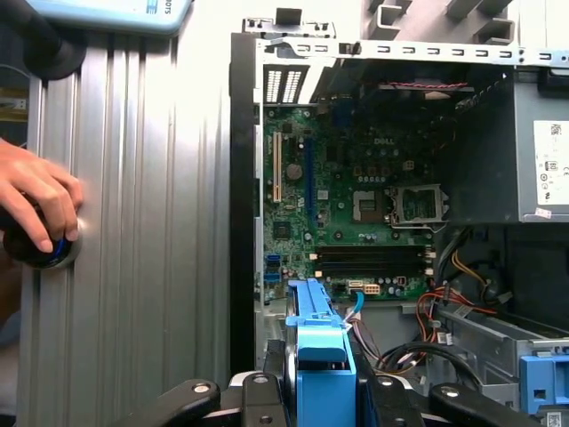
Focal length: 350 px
- how far away is the blue carrier at pixel 319,342 from the camera in this shot
In meters, please. Roughly is fine.
- About 0.12 m.
- how far away is the spot at pixel 117,300 from the camera in this shot
In meters, please. Roughly is fine.
- About 0.44 m.
- how far away is the spot at pixel 406,26 from the camera in this shot
In meters, please. Roughly is fine.
- About 0.47 m.
- how far away is the spot at pixel 541,126 from the camera in this shot
In meters, please. Roughly is fine.
- About 0.32 m.
